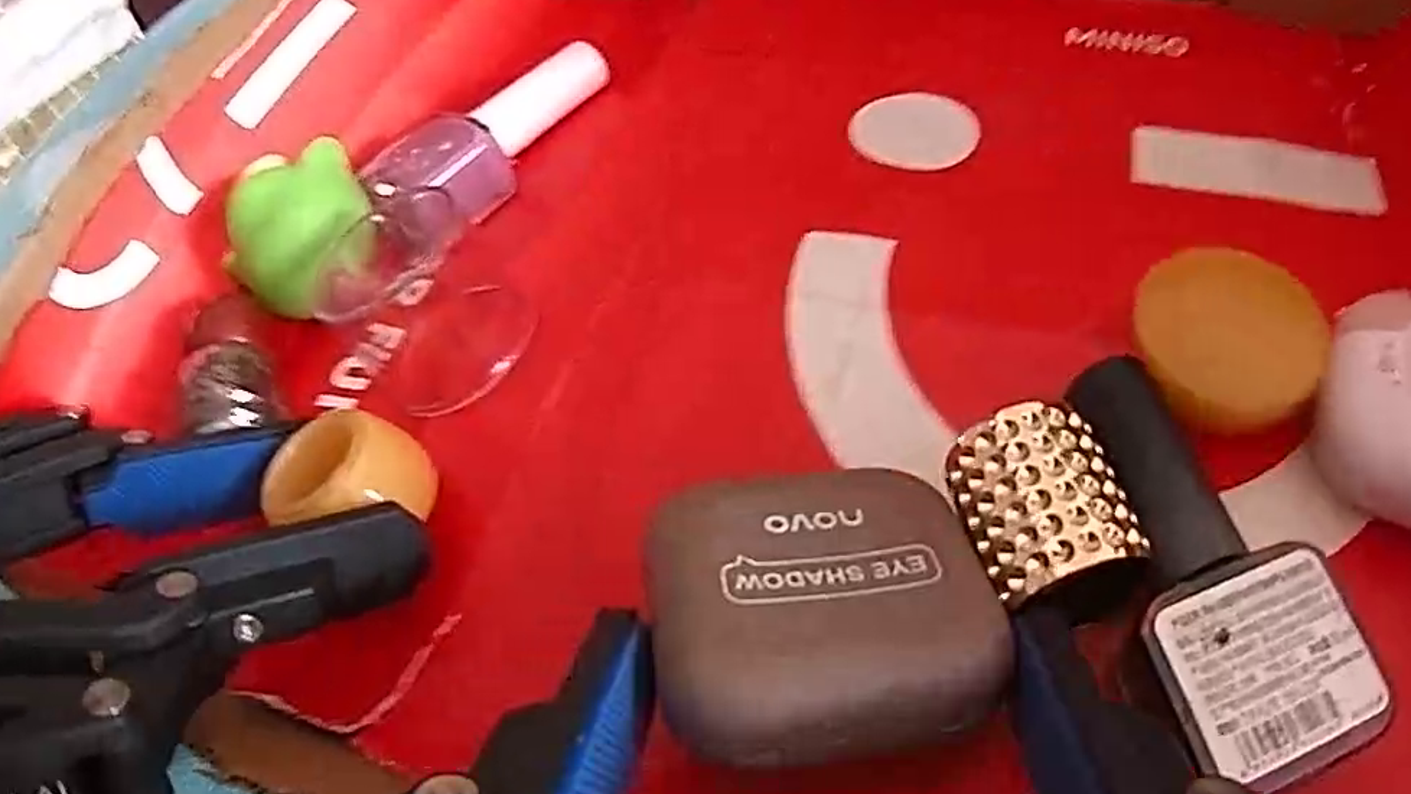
If the gold studded cylinder seen at x=1049, y=501 had been mistakenly moved to exactly where the amber jar is, which way would it need to go back in the image, right or left?
=> right
If the robot pushed the black bottle seen at x=1244, y=630 sideways toward the amber jar, would it push to the right or left, as seen by the camera?
=> left
